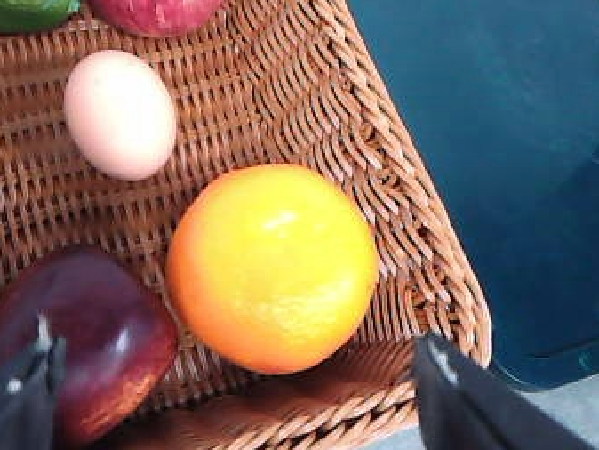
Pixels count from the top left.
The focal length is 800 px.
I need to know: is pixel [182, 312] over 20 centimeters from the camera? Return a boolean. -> true
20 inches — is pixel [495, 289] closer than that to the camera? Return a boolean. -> true
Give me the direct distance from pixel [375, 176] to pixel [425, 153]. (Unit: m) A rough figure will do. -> 0.08
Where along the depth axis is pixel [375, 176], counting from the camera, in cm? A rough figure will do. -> 32
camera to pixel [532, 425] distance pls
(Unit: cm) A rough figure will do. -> 10
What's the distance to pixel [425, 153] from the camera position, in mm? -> 390
